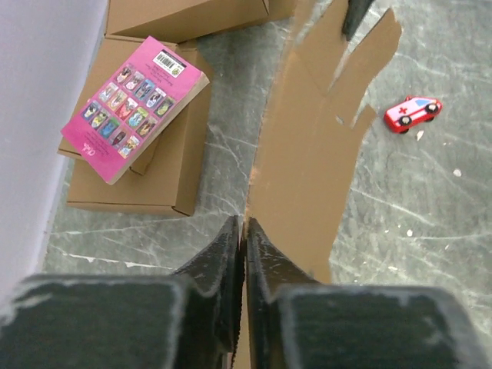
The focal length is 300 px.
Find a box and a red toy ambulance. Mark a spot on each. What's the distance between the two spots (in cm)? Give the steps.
Box: at (173, 21), depth ≈ 45.3 cm
Red toy ambulance: at (417, 109), depth ≈ 42.0 cm
Gap in the image plane ≈ 38.0 cm
Depth gap = 45.3 - 42.0 = 3.3 cm
Distance = √(gap in the image plane² + depth gap²) = √(38.0² + 3.3²) = 38.1 cm
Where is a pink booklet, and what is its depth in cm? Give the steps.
Location: (156, 82)
Edge pixels: (85, 158), (180, 57)
Apparent span = √((180 - 85)² + (158 - 57)²) = 139 px
Actual span ≈ 19.5 cm
Depth = focal length · actual span / apparent span = 300 · 19.5 / 139 = 42.1 cm
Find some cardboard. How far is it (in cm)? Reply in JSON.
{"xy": [166, 190], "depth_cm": 42.4}
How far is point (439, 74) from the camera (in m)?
0.446
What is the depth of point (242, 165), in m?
0.475
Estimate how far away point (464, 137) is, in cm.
41.7
